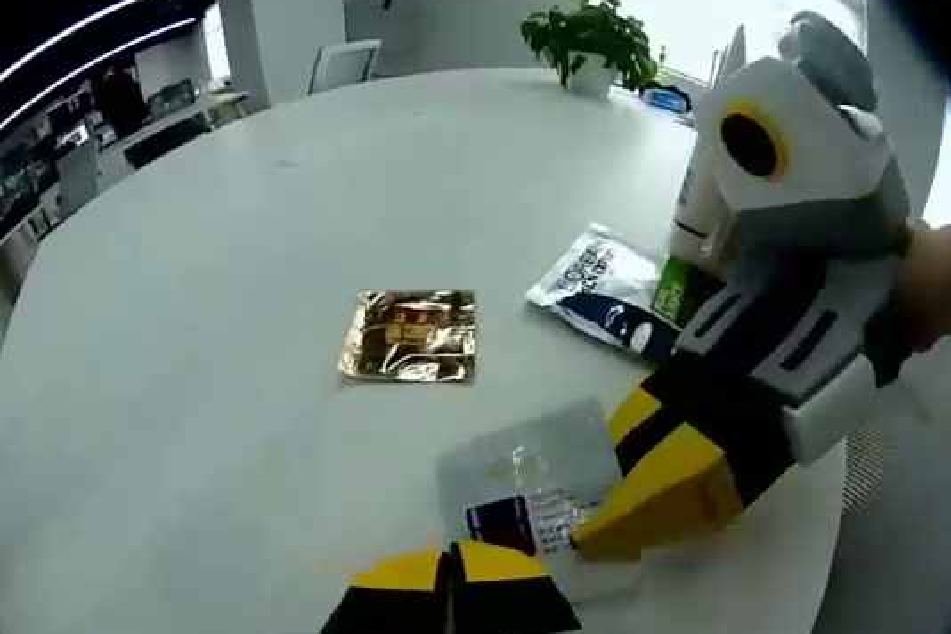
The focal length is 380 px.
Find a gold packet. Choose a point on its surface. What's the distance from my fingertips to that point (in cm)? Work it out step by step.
Where the fingertips would meet: pixel (428, 518), depth: about 12.4 cm
Gold packet: pixel (410, 337), depth: about 18.5 cm
Forward = object depth - fingertip depth = 18.5 - 12.4 = 6.1 cm
Right of the fingertips: about -1.0 cm
Down from the fingertips: about -6.8 cm
Distance = sqrt(forward^2 + right^2 + down^2) = sqrt(6.1^2 + (-1.0)^2 + (-6.8)^2) = 9.2 cm
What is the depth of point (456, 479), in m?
0.135
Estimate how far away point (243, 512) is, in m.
0.130
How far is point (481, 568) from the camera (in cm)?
8.5
